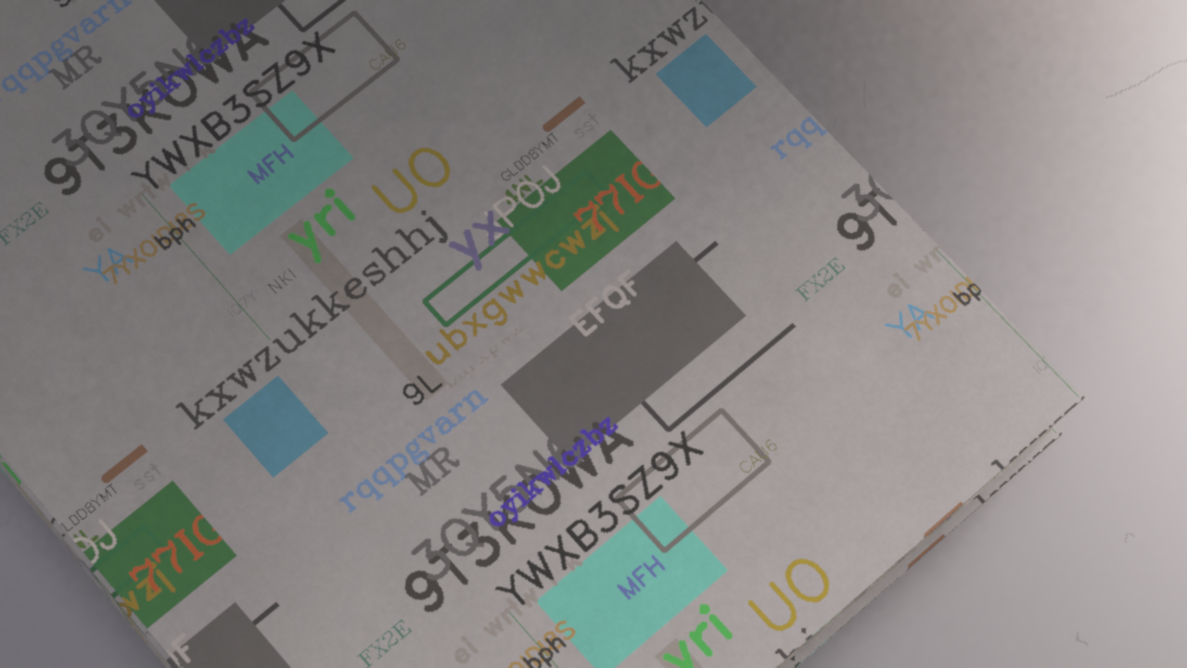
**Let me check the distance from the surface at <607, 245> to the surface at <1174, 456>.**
About 4.9 inches.

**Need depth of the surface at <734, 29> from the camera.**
About 23.7 inches.

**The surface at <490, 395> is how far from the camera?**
About 21.5 inches.

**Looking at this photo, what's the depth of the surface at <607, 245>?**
About 21.9 inches.

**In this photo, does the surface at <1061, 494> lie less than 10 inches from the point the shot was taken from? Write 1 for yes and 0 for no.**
0

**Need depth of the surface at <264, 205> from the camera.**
About 22.0 inches.

